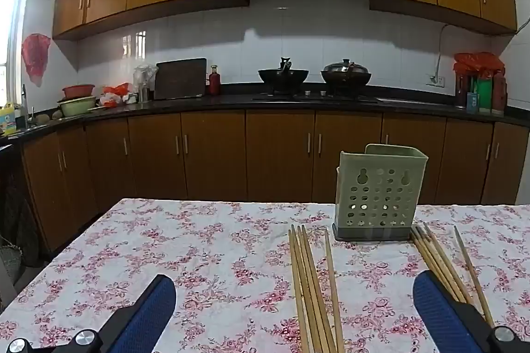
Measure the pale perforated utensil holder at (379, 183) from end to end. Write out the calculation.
Real span ≈ 15.9 cm
Edges: (376, 240), (384, 144)
Span in the image = √((384 - 376)² + (240 - 144)²) = 96 px
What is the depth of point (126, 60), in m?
1.910
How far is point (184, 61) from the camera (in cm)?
189.5
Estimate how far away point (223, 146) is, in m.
1.597
